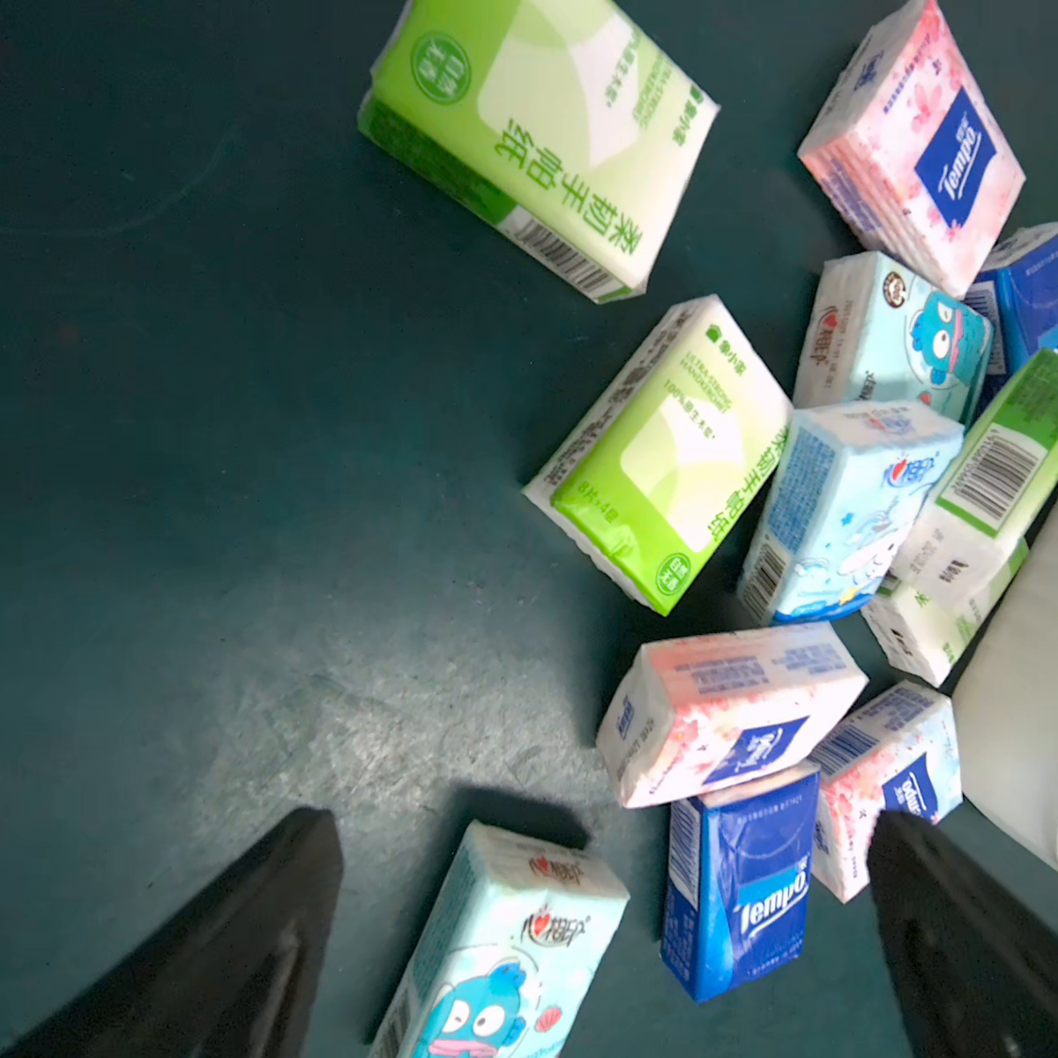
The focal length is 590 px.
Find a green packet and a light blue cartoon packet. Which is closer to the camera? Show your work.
Green packet: pixel (540, 137), depth ≈ 13.4 cm
Light blue cartoon packet: pixel (501, 945), depth ≈ 16.6 cm
Comparison: 13.4 < 16.6
Closer to the camera: green packet
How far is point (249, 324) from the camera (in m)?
0.14
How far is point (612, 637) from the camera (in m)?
0.20
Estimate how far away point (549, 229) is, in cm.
14.4
